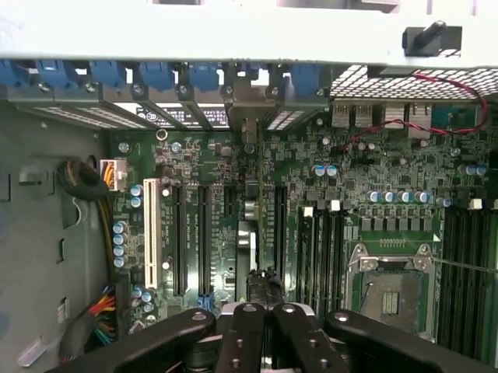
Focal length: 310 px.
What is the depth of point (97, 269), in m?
0.23
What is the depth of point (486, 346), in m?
0.26
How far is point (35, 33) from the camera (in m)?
0.09
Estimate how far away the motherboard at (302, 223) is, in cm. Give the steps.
Physical size ≈ 31.3 cm
Endpoints: (113, 214), (490, 233)
Size in pixels = √((490 - 113)² + (233 - 214)²) = 377 px
Depth = focal length · physical size / size in pixels = 310 · 31.3 / 377 = 25.7 cm
